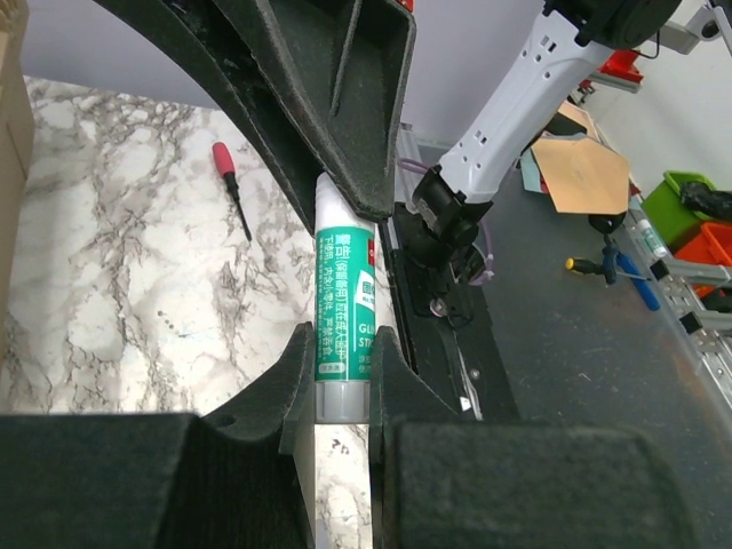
Input: What depth does the camera see the surface at <418, 299> at in m?
Output: Close to 0.593 metres.
Input: Note to self: check how much farther the surface at <700, 65> is from the camera than the surface at <308, 189>. (in m)
Output: Looks like 2.019 metres.
Input: How far does the stick at <345, 286> sit from the surface at <700, 65> in m?
Output: That's roughly 2.812 metres.
Input: Which is nearer to the camera, would you say: the surface at <1, 187> or the stick at <345, 286>?
Output: The stick at <345, 286> is closer to the camera.
Input: Is the separation between the surface at <678, 399> and the camera under 0.3 metres? Reply YES or NO.
Output: NO.
Input: How far is the surface at <690, 394> from me, looking through this camera in m?
Output: It's about 0.661 metres away.
Input: Find the distance between the surface at <418, 299> and the surface at <308, 189>. (in m)
Output: It comes to 0.451 metres.
Input: Please tell me the depth of the surface at <249, 30> as seen from the camera. (in m)
Output: It's about 0.132 metres away.
